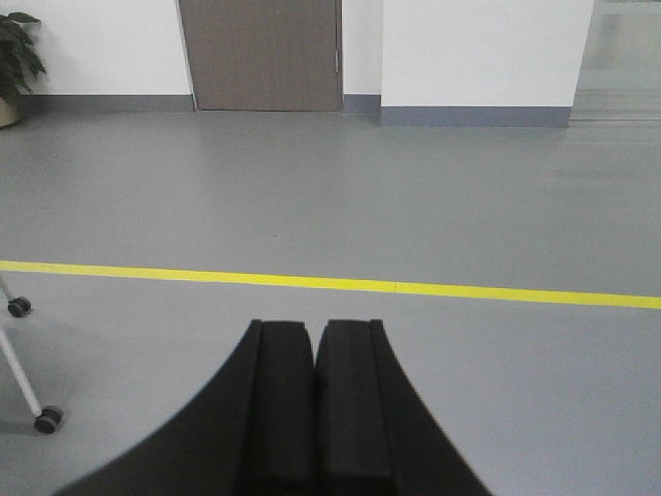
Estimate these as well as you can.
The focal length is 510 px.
> What's the depth to the white wall at column 475, row 53? [centimeters]
~253 cm
> From the camera, how far is point column 425, row 357? [centimeters]
~130 cm
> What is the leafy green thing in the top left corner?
A potted plant.
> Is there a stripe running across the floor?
Yes, there is.
> Can you tell me whether point column 238, row 470 or point column 194, row 116 is closer to the camera?
point column 238, row 470
> i need the depth for point column 194, row 33
[centimeters]
~295 cm
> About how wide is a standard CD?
A standard CD is about 12 centimetres across.
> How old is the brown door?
I can't tell from the photo.
